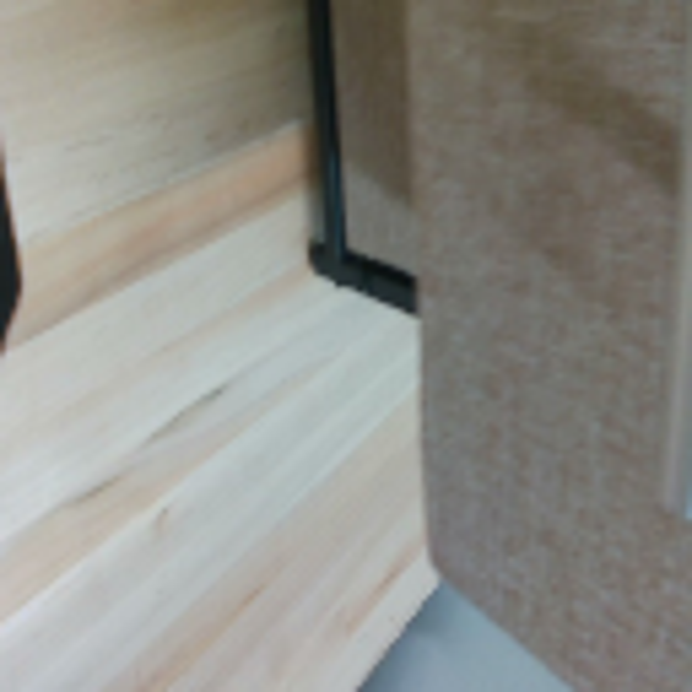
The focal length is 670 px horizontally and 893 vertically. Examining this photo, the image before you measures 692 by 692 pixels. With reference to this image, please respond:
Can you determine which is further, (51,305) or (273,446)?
(273,446)

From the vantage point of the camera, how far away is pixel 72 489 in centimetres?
37.5

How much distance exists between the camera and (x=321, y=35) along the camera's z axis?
414 mm

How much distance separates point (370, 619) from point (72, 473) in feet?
1.040

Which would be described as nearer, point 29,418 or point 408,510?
point 29,418

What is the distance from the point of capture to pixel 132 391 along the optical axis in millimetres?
390

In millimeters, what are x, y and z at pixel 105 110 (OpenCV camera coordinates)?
(-125, -91, 350)

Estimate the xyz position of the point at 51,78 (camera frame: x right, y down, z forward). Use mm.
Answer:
(-144, -97, 328)

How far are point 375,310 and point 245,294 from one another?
0.131 metres

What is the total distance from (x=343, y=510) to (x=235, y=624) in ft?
0.369

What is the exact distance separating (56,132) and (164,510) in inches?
7.21

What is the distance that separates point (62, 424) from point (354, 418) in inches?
9.37

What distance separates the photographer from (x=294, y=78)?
17.00 inches

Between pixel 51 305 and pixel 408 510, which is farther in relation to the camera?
pixel 408 510

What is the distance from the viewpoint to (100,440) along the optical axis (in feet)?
1.252

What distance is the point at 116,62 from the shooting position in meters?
0.349

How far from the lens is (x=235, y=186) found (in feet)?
1.365

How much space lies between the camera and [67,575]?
0.383m

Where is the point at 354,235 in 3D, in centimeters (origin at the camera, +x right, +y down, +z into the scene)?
(0.5, -5.4, 44.1)

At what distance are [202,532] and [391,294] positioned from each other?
0.173 metres

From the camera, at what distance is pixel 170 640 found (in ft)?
1.464
